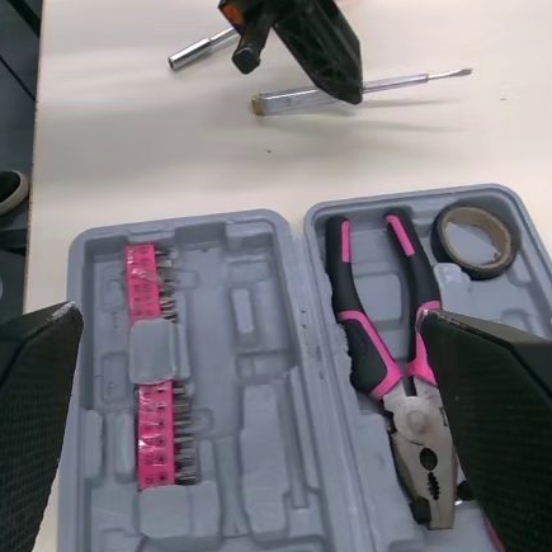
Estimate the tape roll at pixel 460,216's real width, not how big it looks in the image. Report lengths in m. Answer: It measures about 0.043 meters.
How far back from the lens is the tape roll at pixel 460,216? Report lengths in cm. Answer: Somewhere near 26.5 centimeters.
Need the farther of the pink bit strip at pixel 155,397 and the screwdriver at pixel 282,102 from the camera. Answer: Farther: the screwdriver
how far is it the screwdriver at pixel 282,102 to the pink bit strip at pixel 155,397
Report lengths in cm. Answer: About 21.4 centimeters.
